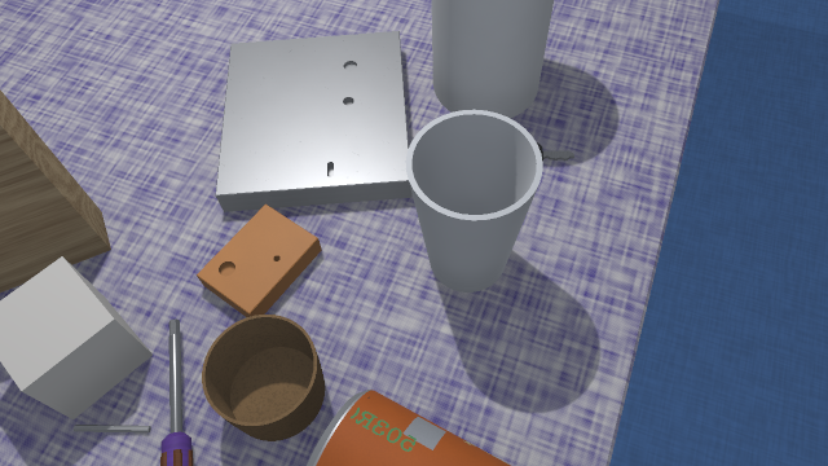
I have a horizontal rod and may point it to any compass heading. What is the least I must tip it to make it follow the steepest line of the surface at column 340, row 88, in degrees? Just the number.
0
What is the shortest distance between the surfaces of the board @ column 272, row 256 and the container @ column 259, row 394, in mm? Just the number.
16
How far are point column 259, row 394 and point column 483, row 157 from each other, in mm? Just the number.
180
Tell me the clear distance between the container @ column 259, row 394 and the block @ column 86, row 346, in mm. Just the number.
49
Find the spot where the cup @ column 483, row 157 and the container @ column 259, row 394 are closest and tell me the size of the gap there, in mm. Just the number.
80
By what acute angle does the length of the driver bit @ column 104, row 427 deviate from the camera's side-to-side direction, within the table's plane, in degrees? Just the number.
1
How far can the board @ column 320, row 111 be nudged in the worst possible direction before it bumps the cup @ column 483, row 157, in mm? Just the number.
31
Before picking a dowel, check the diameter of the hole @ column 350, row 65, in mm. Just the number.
10
